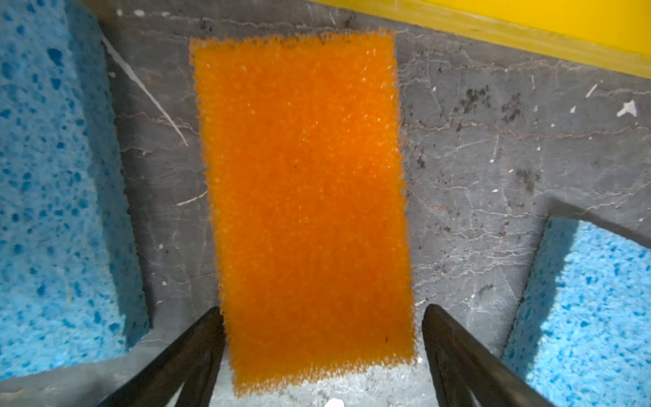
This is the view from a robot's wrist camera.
(1) If this image loads line by line from the bottom up, which of the blue sponge near (73, 310) or the scourer near (297, 99) appears on screen first? Format: JSON
Solution: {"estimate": "the blue sponge"}
(2) Would the left-right distance between the blue sponge near (73, 310) and the scourer near (297, 99) start shrinking if the blue sponge near (73, 310) rolled toward the left of the picture? Format: JSON
Solution: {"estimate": "no"}
(3) In normalised coordinates running from -1 at the left edge to +1 at the right edge, is the blue sponge near (73, 310)'s horizontal coordinate negative or positive? Format: JSON
Solution: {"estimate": "negative"}
(4) If the items were numbered upward starting from the bottom of the picture, which of the blue sponge near (73, 310) or the scourer near (297, 99) gets the smaller number? Format: JSON
Solution: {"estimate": "the blue sponge"}
